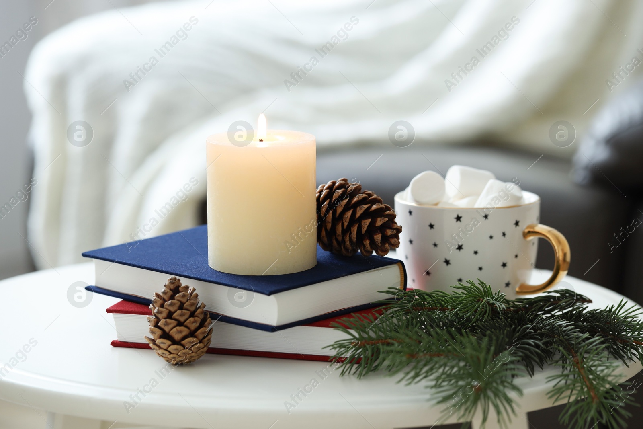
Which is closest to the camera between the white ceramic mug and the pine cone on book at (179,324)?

The pine cone on book

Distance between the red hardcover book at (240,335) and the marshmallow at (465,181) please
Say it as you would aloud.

Two hundred thirty-two millimetres

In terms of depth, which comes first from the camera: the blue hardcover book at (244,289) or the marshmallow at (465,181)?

The blue hardcover book

